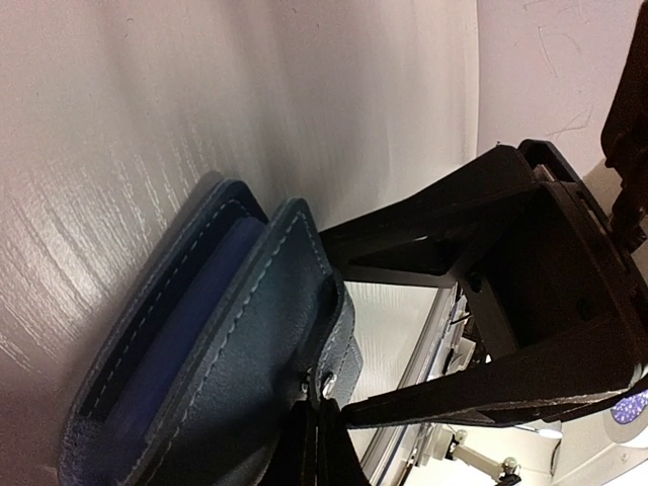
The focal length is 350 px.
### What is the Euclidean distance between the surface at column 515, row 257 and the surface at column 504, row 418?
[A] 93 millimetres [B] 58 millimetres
[B] 58 millimetres

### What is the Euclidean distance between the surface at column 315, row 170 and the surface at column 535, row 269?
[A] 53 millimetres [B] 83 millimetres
[B] 83 millimetres

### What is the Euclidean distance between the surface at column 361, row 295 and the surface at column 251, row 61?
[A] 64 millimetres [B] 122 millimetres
[B] 122 millimetres

